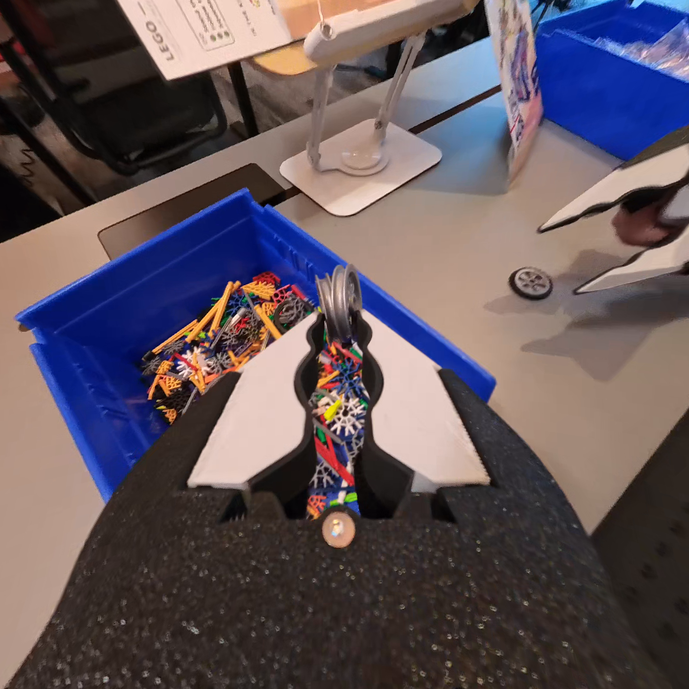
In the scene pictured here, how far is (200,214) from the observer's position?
26.6cm

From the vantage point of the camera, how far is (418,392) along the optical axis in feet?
0.281

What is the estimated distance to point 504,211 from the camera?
1.325 ft

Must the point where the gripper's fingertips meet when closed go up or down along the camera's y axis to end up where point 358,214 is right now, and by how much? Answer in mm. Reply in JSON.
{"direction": "up", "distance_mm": 169}

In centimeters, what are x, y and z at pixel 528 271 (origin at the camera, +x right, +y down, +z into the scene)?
(22.1, -8.7, 34.8)

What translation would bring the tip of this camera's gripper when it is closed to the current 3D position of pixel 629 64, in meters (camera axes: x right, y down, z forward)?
(0.377, -0.355, 0.231)

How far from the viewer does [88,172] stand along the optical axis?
5.606 feet

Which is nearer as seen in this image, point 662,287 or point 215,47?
point 215,47

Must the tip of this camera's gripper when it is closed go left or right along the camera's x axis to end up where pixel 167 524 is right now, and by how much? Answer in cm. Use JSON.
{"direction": "left", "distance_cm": 3.4}

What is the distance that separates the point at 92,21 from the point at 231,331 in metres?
1.185

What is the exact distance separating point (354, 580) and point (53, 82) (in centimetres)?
139.4

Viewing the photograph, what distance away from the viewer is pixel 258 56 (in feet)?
0.850

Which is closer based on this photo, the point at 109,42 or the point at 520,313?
the point at 520,313

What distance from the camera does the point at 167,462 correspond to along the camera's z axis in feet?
0.219

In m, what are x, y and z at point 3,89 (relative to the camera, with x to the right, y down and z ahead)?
(-2.334, -1.749, 1.980)

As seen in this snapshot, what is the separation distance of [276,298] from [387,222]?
196mm

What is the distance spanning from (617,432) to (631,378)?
6.3 centimetres

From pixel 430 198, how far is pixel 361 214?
106mm

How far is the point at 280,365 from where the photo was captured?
97mm

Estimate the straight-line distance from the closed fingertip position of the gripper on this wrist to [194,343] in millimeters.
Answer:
219

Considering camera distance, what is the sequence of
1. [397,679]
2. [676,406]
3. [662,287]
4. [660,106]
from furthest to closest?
1. [660,106]
2. [662,287]
3. [676,406]
4. [397,679]

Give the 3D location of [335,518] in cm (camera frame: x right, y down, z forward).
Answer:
(-0.2, 3.2, 5.3)

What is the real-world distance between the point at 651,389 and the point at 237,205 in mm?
443

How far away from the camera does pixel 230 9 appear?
0.243m

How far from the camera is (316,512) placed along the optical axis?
0.774 ft

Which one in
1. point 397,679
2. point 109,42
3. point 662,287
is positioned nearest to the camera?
point 397,679

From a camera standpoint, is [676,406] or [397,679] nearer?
[397,679]
